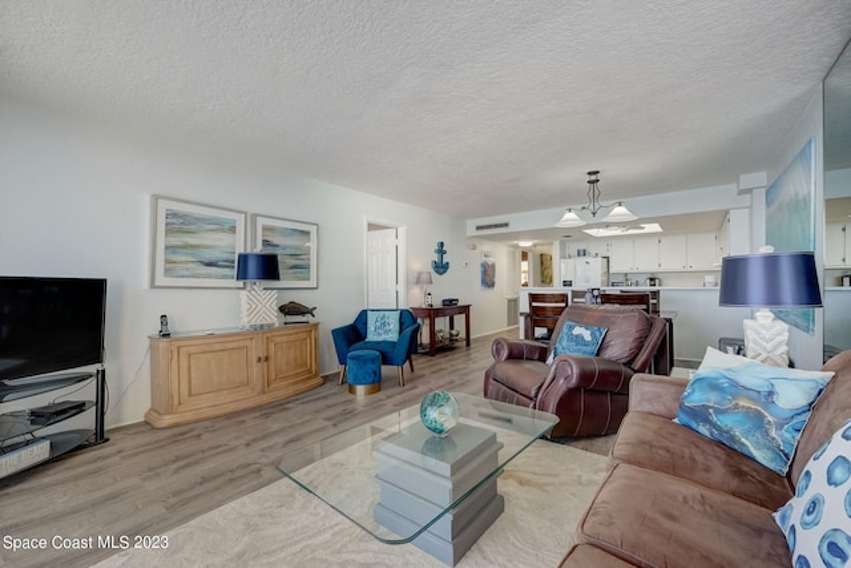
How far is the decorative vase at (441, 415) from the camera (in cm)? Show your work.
Edges: (439, 390), (439, 435)
True size ≈ 21.2 cm
Size in the image = 435 − 390 = 45 px
Focal length ≈ 350 px
Depth = focal length × true size ÷ size in the image = 350 × 21.2 ÷ 45 = 164.9 cm
